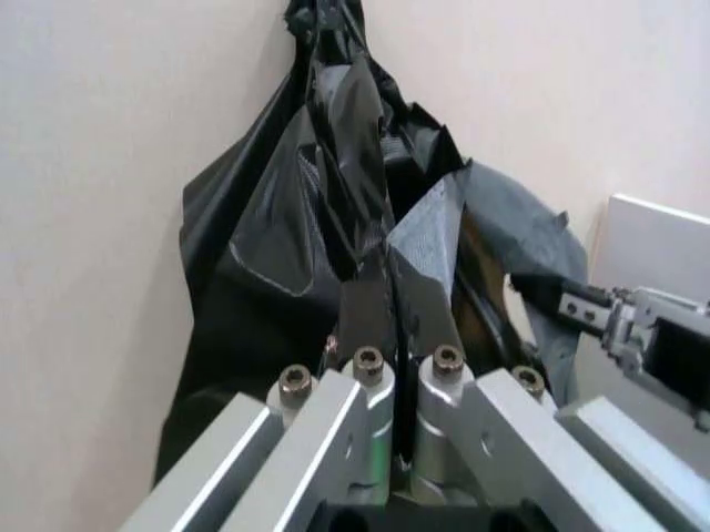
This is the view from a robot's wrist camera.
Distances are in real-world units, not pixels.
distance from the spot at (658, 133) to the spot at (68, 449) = 88.5 cm
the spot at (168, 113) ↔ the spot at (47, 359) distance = 18.6 cm
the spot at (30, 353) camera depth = 29.2 cm
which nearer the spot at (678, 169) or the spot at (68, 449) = the spot at (68, 449)
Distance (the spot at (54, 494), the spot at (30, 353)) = 11.0 cm
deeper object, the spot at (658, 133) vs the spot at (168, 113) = the spot at (658, 133)
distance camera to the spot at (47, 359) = 29.8 cm
